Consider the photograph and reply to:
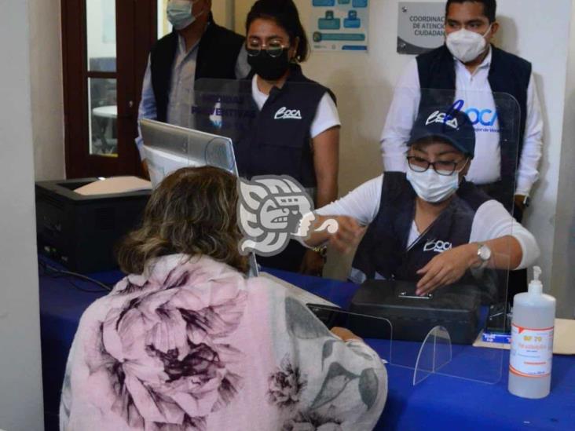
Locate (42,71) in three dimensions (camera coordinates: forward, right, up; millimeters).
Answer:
(4406, -1445, 849)

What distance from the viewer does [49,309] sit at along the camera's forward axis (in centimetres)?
186

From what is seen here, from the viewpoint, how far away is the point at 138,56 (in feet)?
14.1

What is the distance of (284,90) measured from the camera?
1979 millimetres

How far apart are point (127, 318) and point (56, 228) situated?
3.48ft

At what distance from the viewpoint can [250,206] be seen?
1525mm

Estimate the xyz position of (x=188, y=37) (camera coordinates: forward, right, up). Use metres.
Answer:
(3.23, -0.43, 0.77)

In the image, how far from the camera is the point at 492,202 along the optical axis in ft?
5.13

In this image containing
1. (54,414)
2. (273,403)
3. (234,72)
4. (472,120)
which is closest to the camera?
(273,403)

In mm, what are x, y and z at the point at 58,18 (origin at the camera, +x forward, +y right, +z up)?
(4477, -1374, 1183)

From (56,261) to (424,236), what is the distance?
1181 millimetres

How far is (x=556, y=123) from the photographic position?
310cm

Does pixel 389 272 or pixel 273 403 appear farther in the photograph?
pixel 389 272

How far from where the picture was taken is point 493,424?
1321 mm

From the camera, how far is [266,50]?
2.41 meters

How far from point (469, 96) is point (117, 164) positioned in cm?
327

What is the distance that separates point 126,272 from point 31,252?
382 mm

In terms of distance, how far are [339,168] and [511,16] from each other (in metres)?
1.61

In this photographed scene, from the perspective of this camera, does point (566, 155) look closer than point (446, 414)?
No

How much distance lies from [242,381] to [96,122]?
142 inches

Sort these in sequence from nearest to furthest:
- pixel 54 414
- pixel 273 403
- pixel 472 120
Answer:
pixel 273 403 < pixel 472 120 < pixel 54 414

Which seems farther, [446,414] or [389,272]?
[389,272]

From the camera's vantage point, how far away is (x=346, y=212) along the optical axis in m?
1.77
